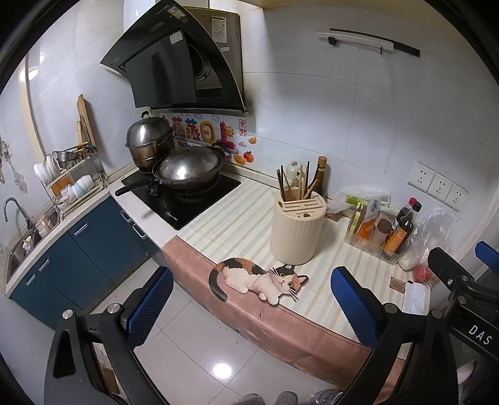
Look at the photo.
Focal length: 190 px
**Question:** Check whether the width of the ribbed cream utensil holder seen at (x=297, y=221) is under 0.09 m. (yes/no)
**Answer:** no

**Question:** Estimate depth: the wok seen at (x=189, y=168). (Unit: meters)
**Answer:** about 0.758 m

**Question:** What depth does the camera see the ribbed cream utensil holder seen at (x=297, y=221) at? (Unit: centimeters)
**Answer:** about 45.8 cm

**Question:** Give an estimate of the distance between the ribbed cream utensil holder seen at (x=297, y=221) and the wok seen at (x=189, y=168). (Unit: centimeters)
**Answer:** about 51.8 cm

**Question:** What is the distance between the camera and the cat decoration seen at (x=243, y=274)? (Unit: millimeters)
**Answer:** about 560 mm

